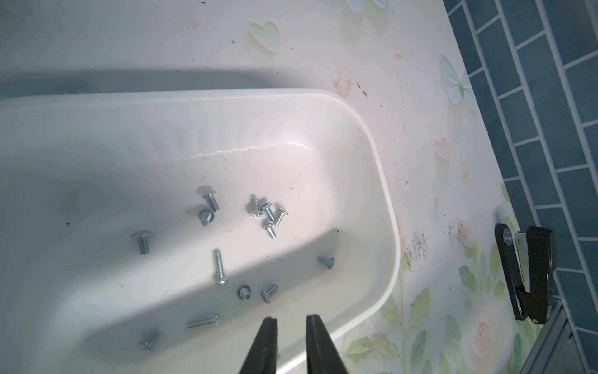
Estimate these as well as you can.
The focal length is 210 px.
<question>Please give distance of pixel 429,316 from pixel 118,117. In metres, please.</question>
<answer>~0.370m</answer>
<question>Say which is more distant from the camera: pixel 118,117 or pixel 330,332.</question>
<answer>pixel 330,332</answer>
<question>How far is pixel 296,230 from pixel 149,13, in metres?</question>
<answer>~0.220m</answer>
<question>How far does the camera sit from pixel 149,13, in metres?</question>
<answer>~0.180m</answer>
<question>If you stretched a string from pixel 330,332 straight to pixel 527,285, how long would it be, in metres?</question>
<answer>~0.426m</answer>
<question>Is pixel 144,317 less than 0.08m from the camera?</question>
<answer>no</answer>
